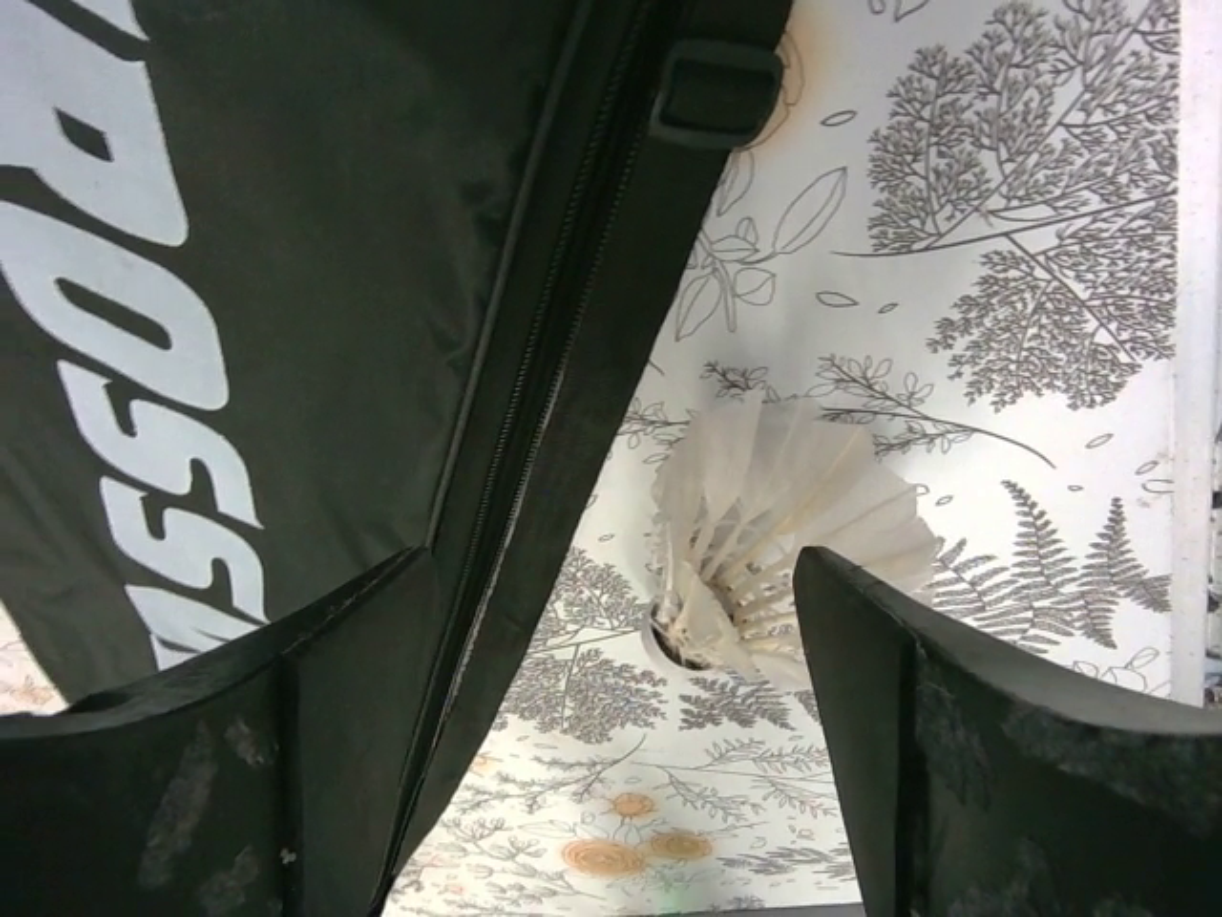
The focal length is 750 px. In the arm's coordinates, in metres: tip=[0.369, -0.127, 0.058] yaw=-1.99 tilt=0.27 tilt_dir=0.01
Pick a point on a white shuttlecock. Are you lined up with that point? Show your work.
White shuttlecock: pixel (766, 482)
Going straight down, the gripper lands at: (633, 428)
Error right in the image ≈ 0.032 m
Error up in the image ≈ -0.001 m
Image right, in the arm's axes = (cos(yaw), sin(yaw)) = (cos(-1.99), sin(-1.99)) = (-0.407, -0.913)
Image up, in the arm's axes = (-sin(yaw), cos(yaw)) = (0.913, -0.407)
Move = error right × image right + error up × image up = 0.032 × (-0.407, -0.913) + (-0.001) × (0.913, -0.407) = (-0.014, -0.029) m
Goal = tip + move = (0.369, -0.127) + (-0.014, -0.029) = (0.355, -0.156) m
Length of the move = √((-0.014)² + (-0.029)²) = 0.032 m
Lined up (within 0.02 m)? 0.032 ≥ 0.02, so no
